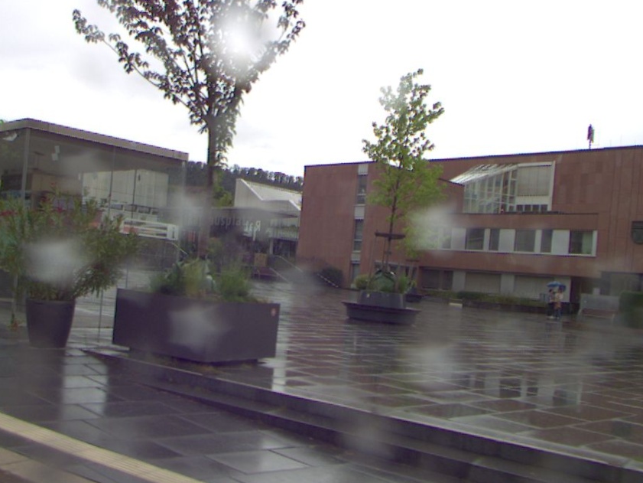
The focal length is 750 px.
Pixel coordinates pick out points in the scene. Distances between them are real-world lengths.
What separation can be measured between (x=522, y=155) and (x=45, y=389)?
215ft

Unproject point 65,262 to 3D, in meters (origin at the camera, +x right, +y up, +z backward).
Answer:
(-2.99, -0.22, -8.52)

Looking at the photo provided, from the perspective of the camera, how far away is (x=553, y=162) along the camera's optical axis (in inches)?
2680

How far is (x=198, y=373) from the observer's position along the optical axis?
27.7 ft

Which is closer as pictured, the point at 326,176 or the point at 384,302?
the point at 384,302

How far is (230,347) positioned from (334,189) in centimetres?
5241

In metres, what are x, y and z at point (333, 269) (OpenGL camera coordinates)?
(0.79, -2.12, -58.82)

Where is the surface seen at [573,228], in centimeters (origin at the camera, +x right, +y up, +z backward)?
(1717, 79, -5493)

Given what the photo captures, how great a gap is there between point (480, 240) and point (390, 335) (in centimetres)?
4193

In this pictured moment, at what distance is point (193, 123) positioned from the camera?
30.5 ft

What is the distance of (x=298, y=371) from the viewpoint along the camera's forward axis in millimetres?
9080

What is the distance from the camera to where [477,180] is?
68.3 metres

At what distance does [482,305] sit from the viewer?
48446 millimetres

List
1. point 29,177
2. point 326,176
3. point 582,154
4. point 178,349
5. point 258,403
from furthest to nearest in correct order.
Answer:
point 582,154
point 326,176
point 29,177
point 178,349
point 258,403

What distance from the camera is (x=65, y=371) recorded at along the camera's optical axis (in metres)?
7.84

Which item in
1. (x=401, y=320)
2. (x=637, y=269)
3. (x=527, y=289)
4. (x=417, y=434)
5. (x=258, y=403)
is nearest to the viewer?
(x=417, y=434)

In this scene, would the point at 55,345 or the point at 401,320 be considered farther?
the point at 401,320

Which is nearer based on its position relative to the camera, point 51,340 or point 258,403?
point 258,403

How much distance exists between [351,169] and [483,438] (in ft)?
177

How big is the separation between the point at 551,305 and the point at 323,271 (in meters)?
19.5

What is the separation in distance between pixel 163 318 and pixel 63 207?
1.95m

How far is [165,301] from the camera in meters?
8.76

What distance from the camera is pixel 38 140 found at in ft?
36.5
